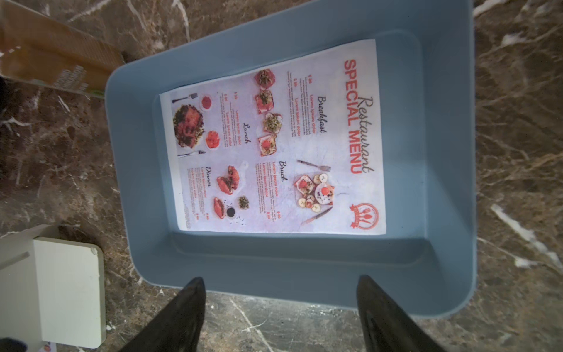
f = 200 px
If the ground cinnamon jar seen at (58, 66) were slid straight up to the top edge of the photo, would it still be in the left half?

Yes

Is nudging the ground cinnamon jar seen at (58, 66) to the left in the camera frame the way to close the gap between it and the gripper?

No

